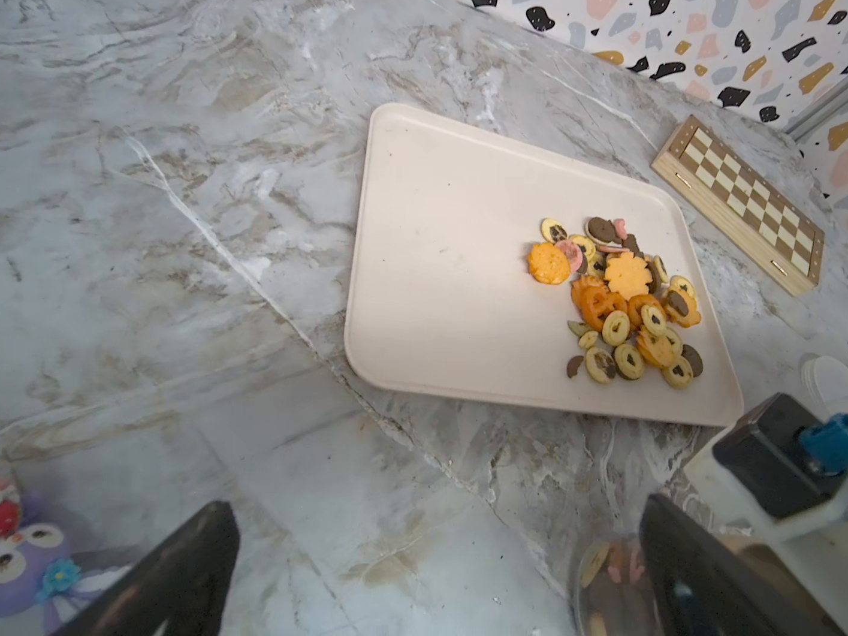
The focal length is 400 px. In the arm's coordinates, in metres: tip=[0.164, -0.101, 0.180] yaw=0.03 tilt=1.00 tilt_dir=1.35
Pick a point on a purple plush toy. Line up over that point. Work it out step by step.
Purple plush toy: pixel (8, 565)
Spot straight below the gripper: (336, 519)
Error right in the image ≈ -0.138 m
Error up in the image ≈ -0.015 m
Image right, in the arm's axes = (cos(yaw), sin(yaw)) = (cos(0.03), sin(0.03)) = (1.000, 0.030)
Image up, in the arm's axes = (-sin(yaw), cos(yaw)) = (-0.030, 1.000)
Move = error right × image right + error up × image up = -0.138 × (1.000, 0.030) + (-0.015) × (-0.030, 1.000) = (-0.138, -0.019) m
Goal = tip + move = (0.164, -0.101) + (-0.138, -0.019) = (0.026, -0.120) m
Length of the move = √((-0.138)² + (-0.019)²) = 0.139 m
Already lined up (within 0.02 m)? 0.139 ≥ 0.02, so no
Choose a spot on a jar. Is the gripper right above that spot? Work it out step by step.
Jar: pixel (613, 577)
Spot straight below the gripper: (336, 519)
Error right in the image ≈ 0.165 m
Error up in the image ≈ -0.031 m
Image right, in the arm's axes = (cos(yaw), sin(yaw)) = (cos(0.03), sin(0.03)) = (1.000, 0.030)
Image up, in the arm's axes = (-sin(yaw), cos(yaw)) = (-0.030, 1.000)
Move = error right × image right + error up × image up = 0.165 × (1.000, 0.030) + (-0.031) × (-0.030, 1.000) = (0.166, -0.026) m
Goal = tip + move = (0.164, -0.101) + (0.166, -0.026) = (0.330, -0.127) m
Length of the move = √(0.166² + (-0.026)²) = 0.168 m
Lined up (within 0.02 m)? 0.168 ≥ 0.02, so no
